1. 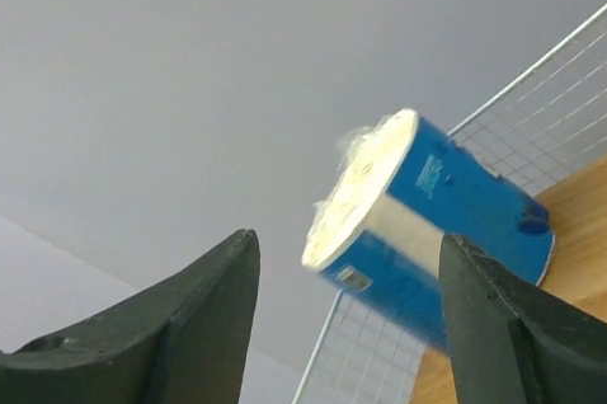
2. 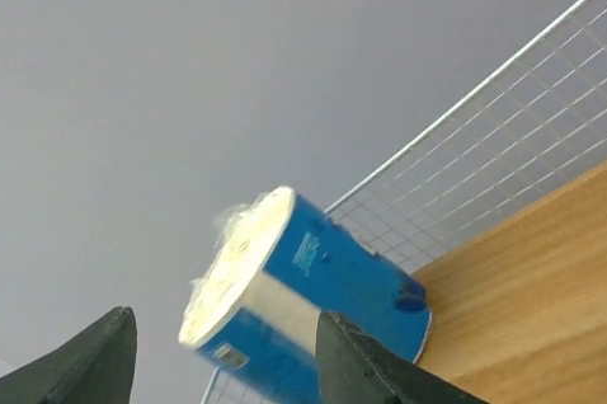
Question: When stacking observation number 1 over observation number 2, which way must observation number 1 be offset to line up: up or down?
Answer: down

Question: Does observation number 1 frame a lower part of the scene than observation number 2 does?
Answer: yes

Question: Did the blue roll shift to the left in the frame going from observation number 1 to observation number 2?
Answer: yes

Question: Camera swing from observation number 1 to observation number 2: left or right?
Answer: right

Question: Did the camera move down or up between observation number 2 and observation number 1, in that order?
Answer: down

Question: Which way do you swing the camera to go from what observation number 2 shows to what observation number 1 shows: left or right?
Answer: left

